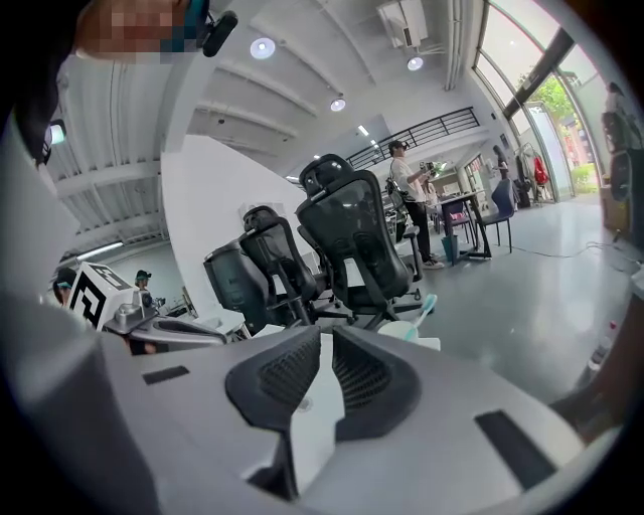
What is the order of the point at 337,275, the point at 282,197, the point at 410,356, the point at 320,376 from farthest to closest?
the point at 282,197 → the point at 337,275 → the point at 320,376 → the point at 410,356

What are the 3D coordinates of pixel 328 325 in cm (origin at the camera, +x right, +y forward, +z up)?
(0.3, 135.6, -66.1)

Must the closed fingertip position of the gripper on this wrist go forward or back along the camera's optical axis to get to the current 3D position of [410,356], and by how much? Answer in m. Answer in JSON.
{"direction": "back", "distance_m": 0.048}

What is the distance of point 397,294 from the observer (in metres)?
0.72

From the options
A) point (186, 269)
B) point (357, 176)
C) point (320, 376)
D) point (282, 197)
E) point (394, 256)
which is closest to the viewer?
point (320, 376)

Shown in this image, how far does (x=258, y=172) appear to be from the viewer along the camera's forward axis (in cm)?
309.6

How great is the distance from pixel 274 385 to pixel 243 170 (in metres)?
3.72

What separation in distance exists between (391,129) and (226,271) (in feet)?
20.06

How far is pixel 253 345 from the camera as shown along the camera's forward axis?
0.212 feet

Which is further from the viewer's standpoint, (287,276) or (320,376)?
(287,276)

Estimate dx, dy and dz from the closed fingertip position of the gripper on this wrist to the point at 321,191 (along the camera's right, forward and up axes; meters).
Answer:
(-0.024, 0.568, 0.349)

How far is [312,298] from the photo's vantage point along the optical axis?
1098 millimetres

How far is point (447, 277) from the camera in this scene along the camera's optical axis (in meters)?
1.36

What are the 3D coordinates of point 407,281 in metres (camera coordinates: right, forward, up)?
(0.393, 0.706, -0.129)

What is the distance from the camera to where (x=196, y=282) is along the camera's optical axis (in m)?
1.26

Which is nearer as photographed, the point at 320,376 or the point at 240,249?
the point at 320,376

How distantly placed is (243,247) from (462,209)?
2.76m

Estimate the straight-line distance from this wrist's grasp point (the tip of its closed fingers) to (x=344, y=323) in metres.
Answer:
1.32

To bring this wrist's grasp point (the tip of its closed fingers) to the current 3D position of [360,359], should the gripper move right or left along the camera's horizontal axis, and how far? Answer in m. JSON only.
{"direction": "right", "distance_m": 0.025}

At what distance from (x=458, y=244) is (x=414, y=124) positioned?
4894 millimetres

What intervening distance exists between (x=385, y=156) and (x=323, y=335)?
6078 mm

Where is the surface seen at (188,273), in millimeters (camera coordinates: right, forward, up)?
(-1411, 1215, -181)

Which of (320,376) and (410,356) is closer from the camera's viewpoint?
(410,356)

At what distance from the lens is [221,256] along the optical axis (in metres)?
1.24

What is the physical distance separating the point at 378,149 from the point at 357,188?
5630 millimetres

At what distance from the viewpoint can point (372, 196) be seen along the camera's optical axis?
0.62m

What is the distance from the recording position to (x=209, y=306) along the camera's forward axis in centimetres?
130.4
